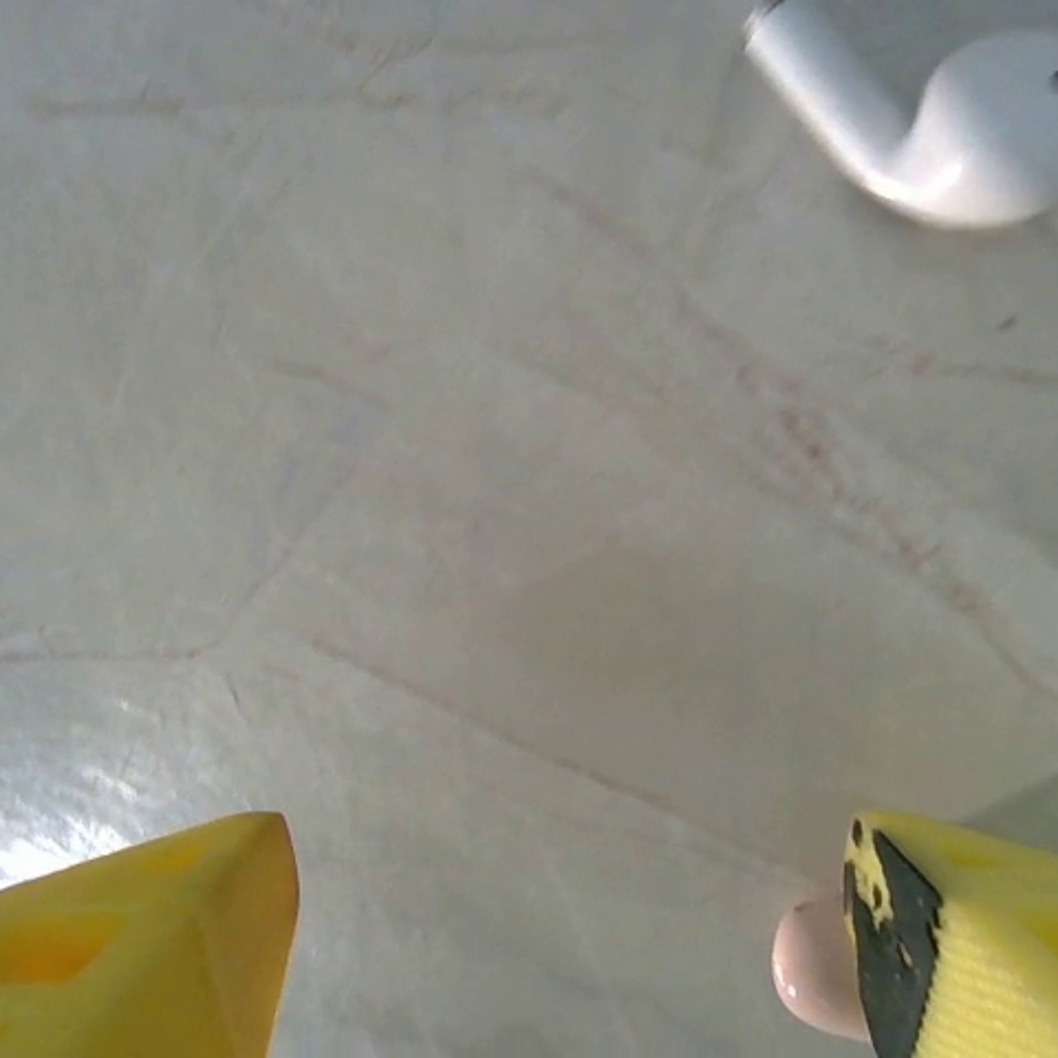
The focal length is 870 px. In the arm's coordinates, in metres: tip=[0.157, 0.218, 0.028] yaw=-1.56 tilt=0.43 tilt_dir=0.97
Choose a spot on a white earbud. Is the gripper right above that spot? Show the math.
White earbud: at (1008, 131)
Going straight down, the gripper lands at: (623, 769)
Offset right in the picture ≈ 0.037 m
Offset up in the picture ≈ 0.071 m
Picture right, in the arm's axes = (cos(yaw), sin(yaw)) = (cos(-1.56), sin(-1.56)) = (0.011, -1.000)
Picture up, in the arm's axes = (-sin(yaw), cos(yaw)) = (1.000, 0.011)
Move = offset right · picture right + offset up · picture up = 0.037 · (0.011, -1.000) + 0.071 · (1.000, 0.011) = (0.071, -0.036) m
New position = tip + move = (0.157, 0.218) + (0.071, -0.036) = (0.228, 0.182) m
Length of the move = √(0.071² + (-0.036)²) = 0.080 m
Lined up (within 0.02 m)? 0.080 ≥ 0.02, so no
